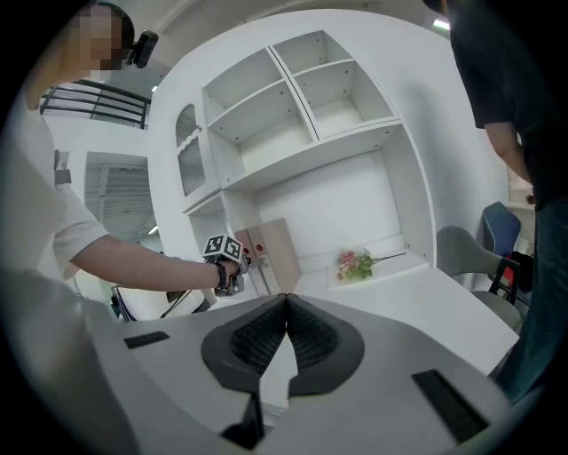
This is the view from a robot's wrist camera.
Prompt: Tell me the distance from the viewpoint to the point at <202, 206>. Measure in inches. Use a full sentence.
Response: Along the camera's viewing axis, the point at <202, 206> is 22.2 inches out.

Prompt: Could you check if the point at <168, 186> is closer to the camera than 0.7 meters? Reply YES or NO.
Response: NO

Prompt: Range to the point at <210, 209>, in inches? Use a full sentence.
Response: The z-distance from the camera to the point at <210, 209> is 26.1 inches.

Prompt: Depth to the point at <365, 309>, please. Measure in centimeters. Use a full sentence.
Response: The estimated depth of the point at <365, 309> from the camera is 32.2 centimeters.

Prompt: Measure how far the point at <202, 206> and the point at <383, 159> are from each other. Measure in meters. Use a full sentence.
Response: The direct distance between the point at <202, 206> and the point at <383, 159> works out to 0.871 meters.

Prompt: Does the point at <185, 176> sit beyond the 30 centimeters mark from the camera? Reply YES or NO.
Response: YES

